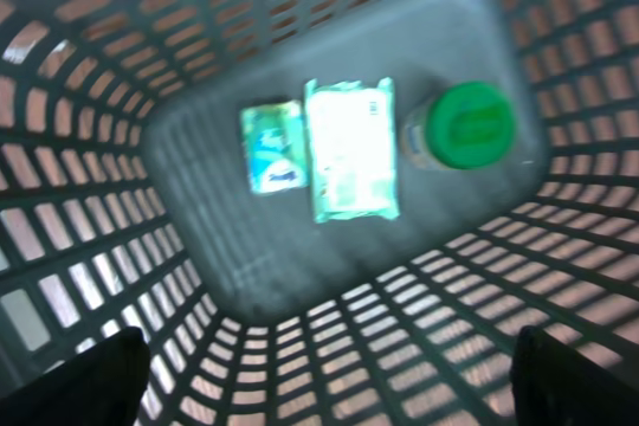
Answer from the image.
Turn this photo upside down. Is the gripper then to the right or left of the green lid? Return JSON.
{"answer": "right"}
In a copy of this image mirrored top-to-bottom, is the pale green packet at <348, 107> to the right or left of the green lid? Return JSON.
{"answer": "left"}
